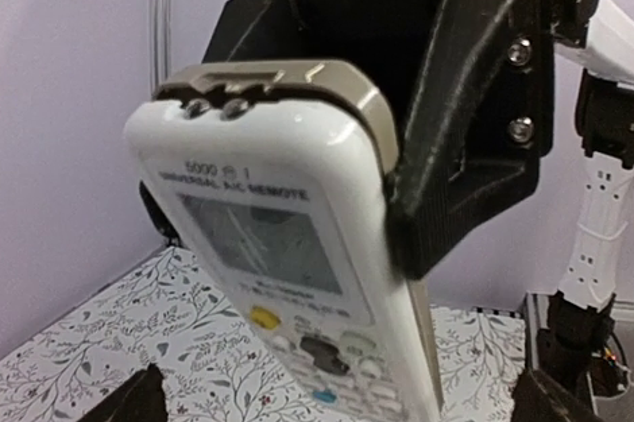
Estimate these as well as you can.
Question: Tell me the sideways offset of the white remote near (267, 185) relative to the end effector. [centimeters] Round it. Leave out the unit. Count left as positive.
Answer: 1

